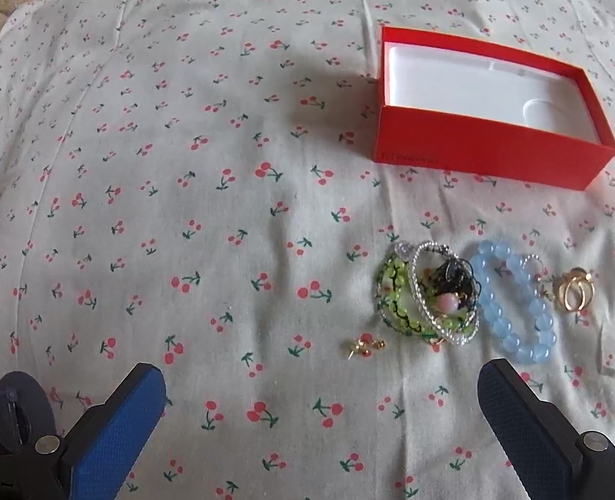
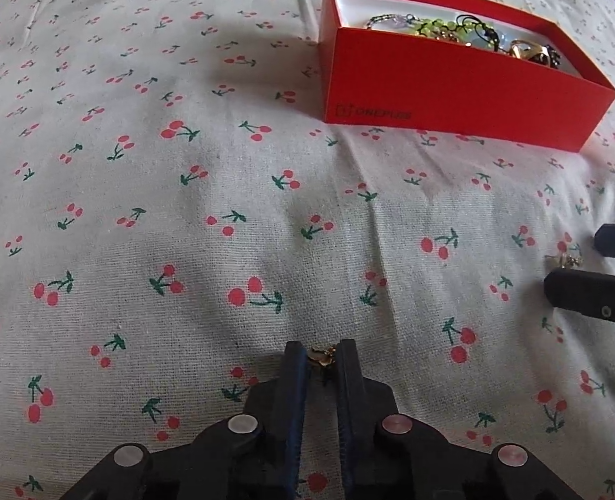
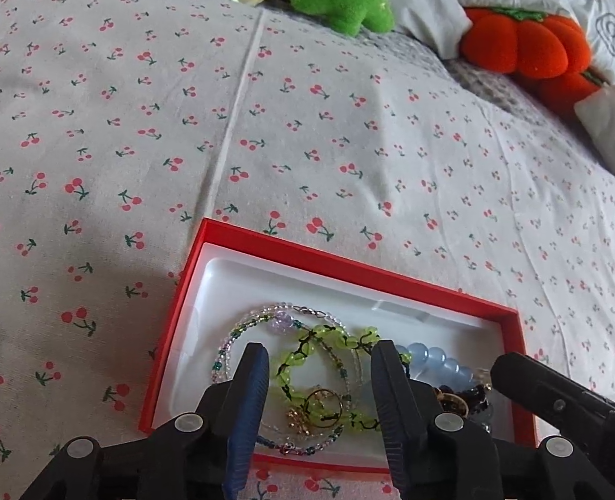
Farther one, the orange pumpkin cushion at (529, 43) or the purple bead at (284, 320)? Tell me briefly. The orange pumpkin cushion, I'd say.
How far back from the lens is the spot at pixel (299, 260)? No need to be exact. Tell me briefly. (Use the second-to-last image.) Looks like 13 cm.
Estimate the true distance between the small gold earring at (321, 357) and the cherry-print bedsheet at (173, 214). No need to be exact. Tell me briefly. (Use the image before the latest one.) roughly 8 cm
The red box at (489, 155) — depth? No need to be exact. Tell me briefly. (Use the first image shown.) Looks like 22 cm.
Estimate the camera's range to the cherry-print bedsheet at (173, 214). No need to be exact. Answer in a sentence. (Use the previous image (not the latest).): The camera is 14 cm from the cherry-print bedsheet at (173, 214).
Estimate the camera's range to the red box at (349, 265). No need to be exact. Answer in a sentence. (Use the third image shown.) Its depth is about 17 cm.
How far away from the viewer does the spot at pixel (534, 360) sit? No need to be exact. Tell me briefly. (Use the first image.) About 19 cm.
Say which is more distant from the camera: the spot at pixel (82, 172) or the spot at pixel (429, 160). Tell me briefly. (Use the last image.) the spot at pixel (429, 160)
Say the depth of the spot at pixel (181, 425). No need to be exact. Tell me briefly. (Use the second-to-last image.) Close to 10 cm.
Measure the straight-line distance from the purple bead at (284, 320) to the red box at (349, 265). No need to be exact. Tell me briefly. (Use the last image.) Somewhere around 4 cm.
